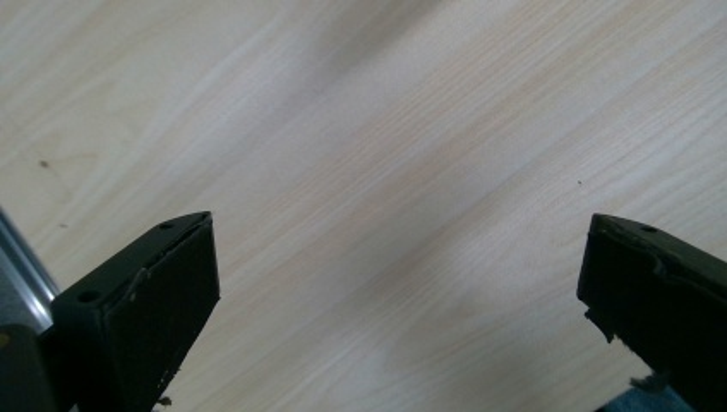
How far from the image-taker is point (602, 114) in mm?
153

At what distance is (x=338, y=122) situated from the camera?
6.49 inches

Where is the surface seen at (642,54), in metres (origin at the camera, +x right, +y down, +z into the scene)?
(0.113, -0.062, 0.150)

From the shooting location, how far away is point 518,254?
0.160 metres

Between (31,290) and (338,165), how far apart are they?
0.164m

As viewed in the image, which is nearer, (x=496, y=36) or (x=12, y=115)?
(x=496, y=36)

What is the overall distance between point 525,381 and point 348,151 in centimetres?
12.7

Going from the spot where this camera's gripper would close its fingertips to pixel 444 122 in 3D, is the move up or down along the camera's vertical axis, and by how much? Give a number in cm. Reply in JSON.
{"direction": "up", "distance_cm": 4.3}

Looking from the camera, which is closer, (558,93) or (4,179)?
(558,93)

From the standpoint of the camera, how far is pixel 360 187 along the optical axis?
16.5cm

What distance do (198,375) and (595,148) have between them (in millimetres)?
207

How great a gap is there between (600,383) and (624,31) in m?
0.148

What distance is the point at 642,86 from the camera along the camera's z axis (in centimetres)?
15.1

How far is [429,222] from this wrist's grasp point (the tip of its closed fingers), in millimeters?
53

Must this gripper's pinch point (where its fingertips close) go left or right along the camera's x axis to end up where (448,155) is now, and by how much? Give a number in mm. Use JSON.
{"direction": "right", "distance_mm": 27}

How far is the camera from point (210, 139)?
171mm

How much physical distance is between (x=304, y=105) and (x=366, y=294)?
89 mm

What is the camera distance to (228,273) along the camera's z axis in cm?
17.3

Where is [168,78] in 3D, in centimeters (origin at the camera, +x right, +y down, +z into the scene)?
(-9.0, -5.9, 17.1)

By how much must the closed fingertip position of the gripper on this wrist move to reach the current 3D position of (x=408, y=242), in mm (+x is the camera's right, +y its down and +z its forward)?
(10, 9, 51)

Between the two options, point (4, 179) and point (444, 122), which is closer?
point (444, 122)

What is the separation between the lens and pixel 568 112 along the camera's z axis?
0.506ft

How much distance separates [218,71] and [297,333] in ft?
0.411

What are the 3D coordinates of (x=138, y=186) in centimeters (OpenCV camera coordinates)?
(-10.7, -1.0, 17.6)

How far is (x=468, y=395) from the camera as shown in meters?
0.165
